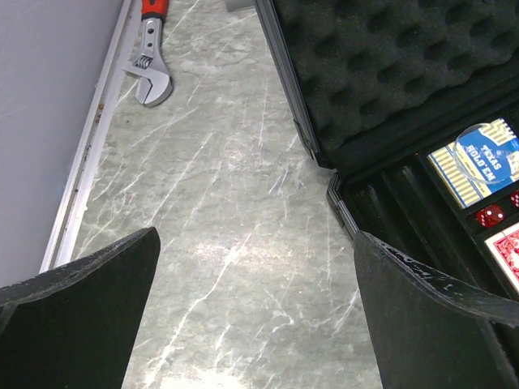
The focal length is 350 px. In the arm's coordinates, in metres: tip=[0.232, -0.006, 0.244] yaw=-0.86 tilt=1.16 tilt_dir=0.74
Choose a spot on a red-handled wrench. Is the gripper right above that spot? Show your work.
Red-handled wrench: pixel (147, 68)
Where the gripper would land: (274, 271)
Offset right in the image ≈ -0.163 m
Offset up in the image ≈ 0.249 m
Image right, in the arm's axes = (cos(yaw), sin(yaw)) = (cos(-0.86), sin(-0.86)) = (0.652, -0.758)
Image up, in the arm's axes = (-sin(yaw), cos(yaw)) = (0.758, 0.652)
Move = offset right × image right + offset up × image up = -0.163 × (0.652, -0.758) + 0.249 × (0.758, 0.652) = (0.082, 0.286) m
Target = tip + move = (0.232, -0.006) + (0.082, 0.286) = (0.314, 0.280) m
Distance to move = √(0.082² + 0.286²) = 0.298 m
Lined up (within 0.02 m)? 0.298 ≥ 0.02, so no
